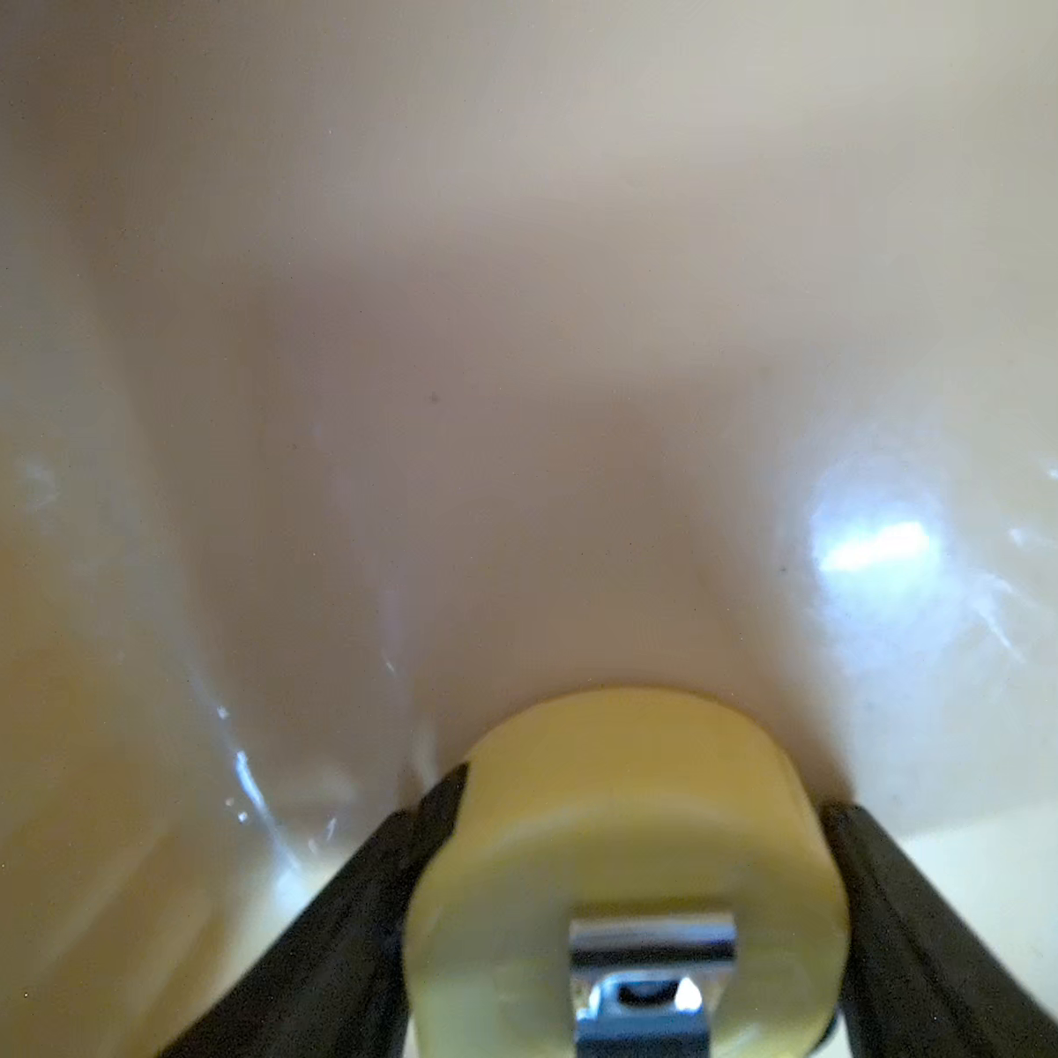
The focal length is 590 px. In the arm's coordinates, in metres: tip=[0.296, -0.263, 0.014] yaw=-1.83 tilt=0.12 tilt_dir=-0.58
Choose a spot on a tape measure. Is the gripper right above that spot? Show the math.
Tape measure: at (621, 851)
Where the gripper would land: (614, 847)
Offset right in the picture ≈ 0.000 m
Offset up in the picture ≈ 0.025 m
Picture right, in the arm's axes = (cos(yaw), sin(yaw)) = (cos(-1.83), sin(-1.83)) = (-0.256, -0.967)
Picture up, in the arm's axes = (-sin(yaw), cos(yaw)) = (0.967, -0.256)
Move = offset right * picture right + offset up * picture up = 0.000 * (-0.256, -0.967) + 0.025 * (0.967, -0.256) = (0.024, -0.006) m
Goal = tip + move = (0.296, -0.263) + (0.024, -0.006) = (0.320, -0.269) m
Length of the move = sqrt(0.024^2 + (-0.006)^2) = 0.025 m
Lined up (within 0.02 m)? 0.025 >= 0.02, so no
